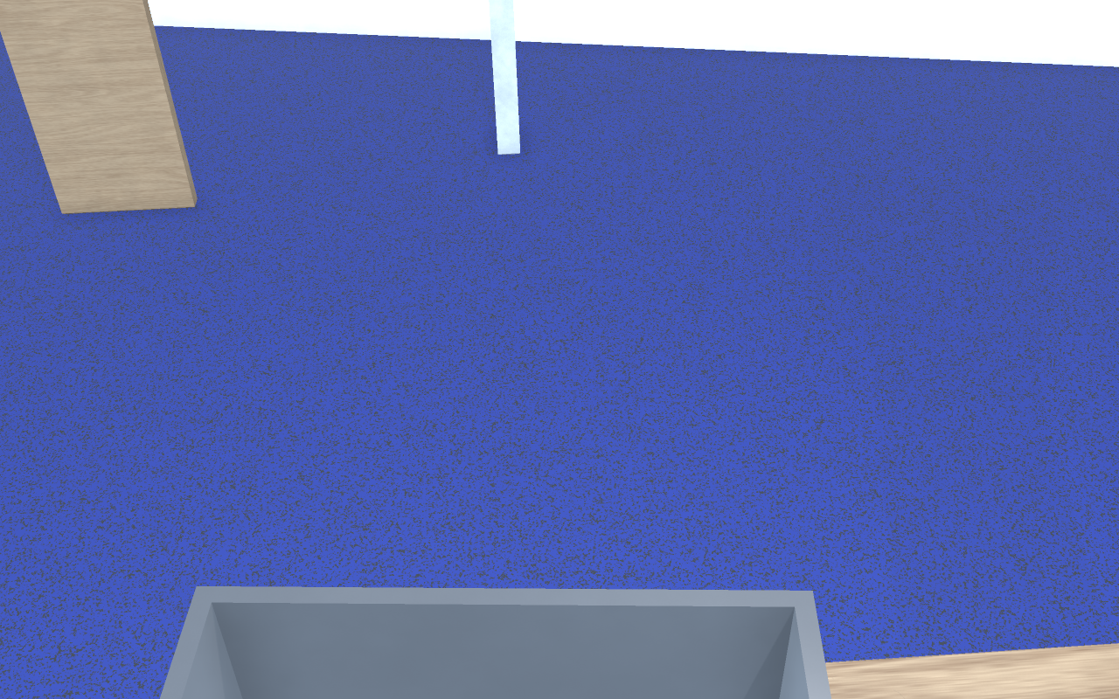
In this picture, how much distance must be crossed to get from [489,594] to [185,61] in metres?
2.79

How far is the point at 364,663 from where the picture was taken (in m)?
0.61

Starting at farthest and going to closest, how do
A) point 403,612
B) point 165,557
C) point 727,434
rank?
point 727,434
point 165,557
point 403,612

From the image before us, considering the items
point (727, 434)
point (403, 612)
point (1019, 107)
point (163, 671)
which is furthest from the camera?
point (1019, 107)

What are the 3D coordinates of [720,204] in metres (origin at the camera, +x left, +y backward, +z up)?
(-0.338, -2.505, 0.305)

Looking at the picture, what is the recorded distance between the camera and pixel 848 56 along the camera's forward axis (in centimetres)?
301.7

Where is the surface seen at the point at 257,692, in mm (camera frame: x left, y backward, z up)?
(158, -625, -179)

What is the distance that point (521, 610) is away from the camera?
22.68 inches

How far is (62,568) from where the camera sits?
5.833ft

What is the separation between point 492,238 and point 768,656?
188.3 centimetres

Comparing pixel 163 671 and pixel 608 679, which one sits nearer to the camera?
pixel 608 679

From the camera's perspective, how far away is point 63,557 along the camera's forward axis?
1.79 meters

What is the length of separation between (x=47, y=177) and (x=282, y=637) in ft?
7.65

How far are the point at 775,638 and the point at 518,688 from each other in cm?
13.5

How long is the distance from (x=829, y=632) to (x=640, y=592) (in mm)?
1169

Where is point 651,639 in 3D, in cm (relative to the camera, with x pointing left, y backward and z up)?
(-4.5, -58.8, -14.2)

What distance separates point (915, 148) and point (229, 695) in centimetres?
235.5

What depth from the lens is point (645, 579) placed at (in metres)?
1.74

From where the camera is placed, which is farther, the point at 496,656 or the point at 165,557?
the point at 165,557

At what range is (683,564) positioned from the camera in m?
1.76

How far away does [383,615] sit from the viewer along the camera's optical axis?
0.58 meters

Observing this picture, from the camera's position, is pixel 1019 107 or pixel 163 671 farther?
pixel 1019 107

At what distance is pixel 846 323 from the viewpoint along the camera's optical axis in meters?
2.19
